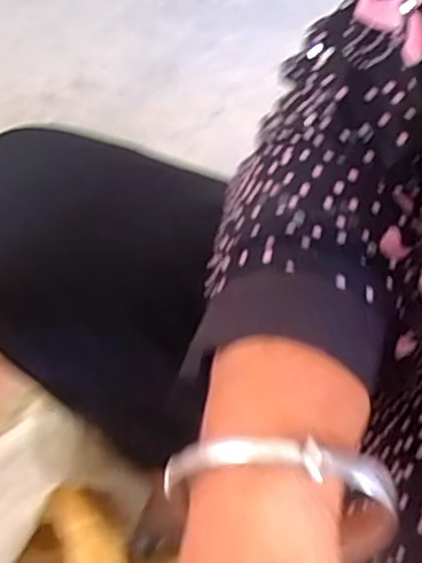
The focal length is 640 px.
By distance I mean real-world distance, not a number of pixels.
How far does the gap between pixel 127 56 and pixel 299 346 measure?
3.076 ft

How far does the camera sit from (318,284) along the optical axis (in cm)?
21.1

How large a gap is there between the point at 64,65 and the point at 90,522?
800 millimetres

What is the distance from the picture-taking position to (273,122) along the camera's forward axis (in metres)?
0.267

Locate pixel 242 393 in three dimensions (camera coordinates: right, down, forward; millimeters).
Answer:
(9, 31, 188)

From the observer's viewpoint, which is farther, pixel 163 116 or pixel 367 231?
pixel 163 116

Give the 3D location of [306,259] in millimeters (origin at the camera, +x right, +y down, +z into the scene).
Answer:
(33, -8, 219)

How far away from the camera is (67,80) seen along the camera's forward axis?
101.7cm

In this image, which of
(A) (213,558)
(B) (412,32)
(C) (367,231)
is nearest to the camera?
(A) (213,558)

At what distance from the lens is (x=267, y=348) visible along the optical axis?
0.198m

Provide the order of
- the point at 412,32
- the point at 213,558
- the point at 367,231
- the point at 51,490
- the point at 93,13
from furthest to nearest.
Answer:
the point at 93,13, the point at 51,490, the point at 367,231, the point at 412,32, the point at 213,558

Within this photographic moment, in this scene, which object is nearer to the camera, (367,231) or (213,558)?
(213,558)

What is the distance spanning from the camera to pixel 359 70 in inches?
9.18

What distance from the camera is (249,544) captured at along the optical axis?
157 mm

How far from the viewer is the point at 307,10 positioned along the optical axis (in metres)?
1.124

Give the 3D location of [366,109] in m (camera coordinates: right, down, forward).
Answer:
(0.060, -0.066, 0.236)

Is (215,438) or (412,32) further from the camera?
(412,32)

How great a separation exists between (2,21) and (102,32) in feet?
0.577

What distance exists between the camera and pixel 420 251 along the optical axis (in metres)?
0.244

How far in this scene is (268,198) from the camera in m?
0.239

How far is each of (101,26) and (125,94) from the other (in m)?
0.193

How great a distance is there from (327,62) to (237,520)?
0.578 feet

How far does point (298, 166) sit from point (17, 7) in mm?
1047
